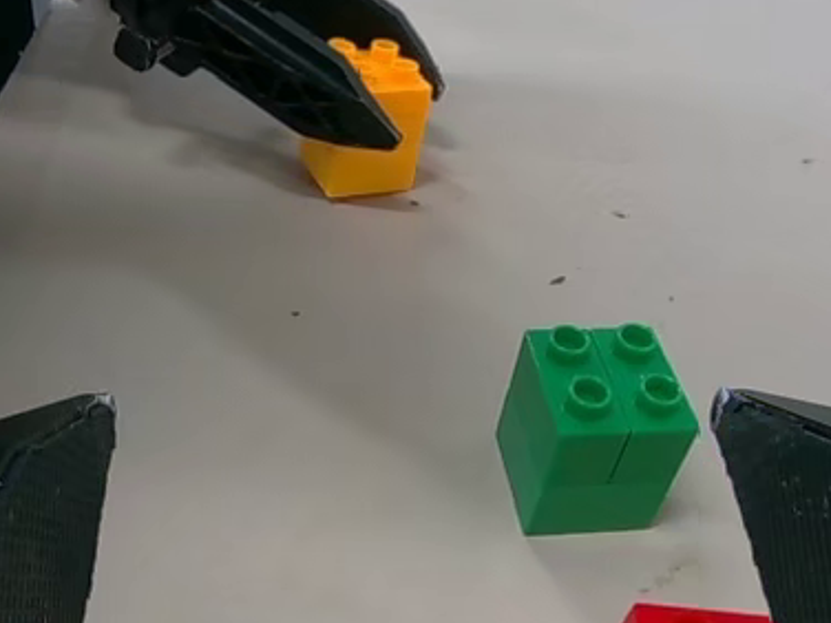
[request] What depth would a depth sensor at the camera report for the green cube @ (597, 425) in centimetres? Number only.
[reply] 15.3
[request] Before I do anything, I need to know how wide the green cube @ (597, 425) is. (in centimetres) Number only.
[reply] 4.0
